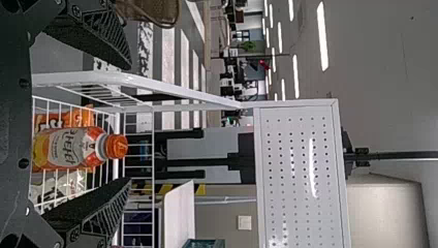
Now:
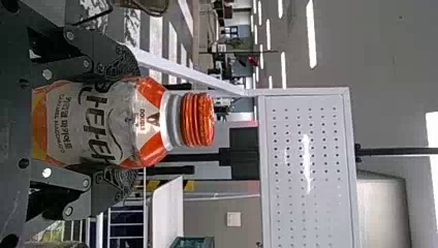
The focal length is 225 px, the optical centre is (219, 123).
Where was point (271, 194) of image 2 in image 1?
[265, 198]
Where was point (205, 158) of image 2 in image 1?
[214, 163]
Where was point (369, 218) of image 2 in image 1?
[383, 223]
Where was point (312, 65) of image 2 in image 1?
[324, 68]
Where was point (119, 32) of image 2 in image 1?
[133, 43]
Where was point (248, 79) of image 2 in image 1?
[260, 82]
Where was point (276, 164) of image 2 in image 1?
[270, 170]
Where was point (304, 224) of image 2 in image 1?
[296, 225]
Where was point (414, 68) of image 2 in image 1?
[428, 70]
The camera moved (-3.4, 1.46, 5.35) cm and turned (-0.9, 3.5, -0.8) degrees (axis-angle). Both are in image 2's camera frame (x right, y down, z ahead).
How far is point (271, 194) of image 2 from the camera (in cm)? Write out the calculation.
Same point in image 1: (265, 198)
Lens distortion: small
With the camera's turn undone = (265, 198) rotated by (0.9, -3.5, 0.8) degrees = (250, 194)
Parallax in x = 250 - 271 = -21 px
Pixels from centre = 250 - 219 = 31 px
Depth = (focal length * move right - pixels from centre * move ahead) / parallax = (225 * (-3.4) - 31 * 5.35) / (-21) = (-765 - 165.85) / (-21) = -930.85 / (-21) = 44.3 cm
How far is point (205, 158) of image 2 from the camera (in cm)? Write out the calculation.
Same point in image 1: (214, 163)
Lens distortion: small
With the camera's turn undone = (214, 163) rotated by (0.9, -3.5, 0.8) degrees = (200, 159)
Parallax in x = 200 - 205 = -5 px, too small to triangulate
Estimated depth: about 135.6 cm
